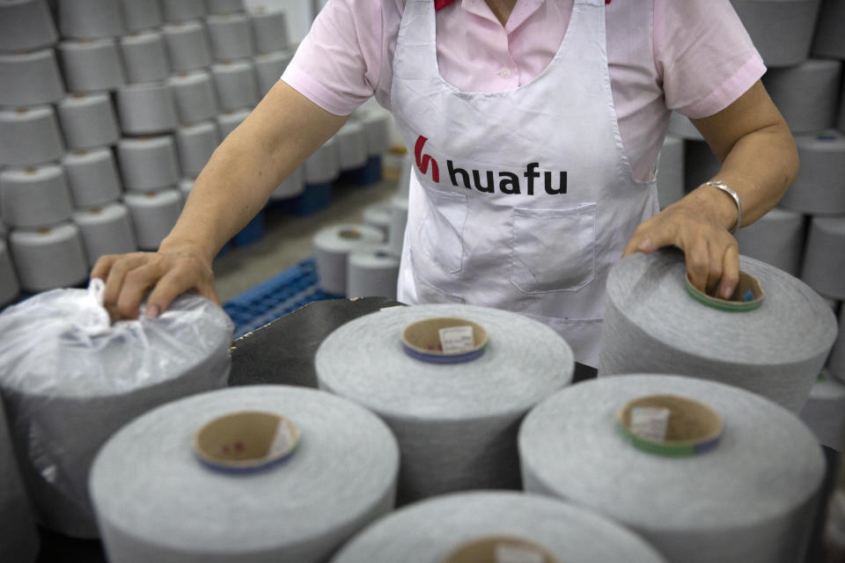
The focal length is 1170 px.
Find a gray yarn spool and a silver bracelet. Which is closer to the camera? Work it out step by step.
Gray yarn spool: pixel (448, 396), depth: about 89.6 cm
Silver bracelet: pixel (735, 199), depth: about 107.8 cm
Depths: 89.6 < 107.8
Closer: gray yarn spool
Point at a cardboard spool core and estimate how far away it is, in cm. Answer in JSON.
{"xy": [246, 441], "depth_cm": 87.6}
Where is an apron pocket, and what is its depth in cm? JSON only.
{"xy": [554, 248], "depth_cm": 121.2}
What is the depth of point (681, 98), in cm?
115.2
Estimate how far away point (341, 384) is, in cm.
91.9
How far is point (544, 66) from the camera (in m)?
1.157
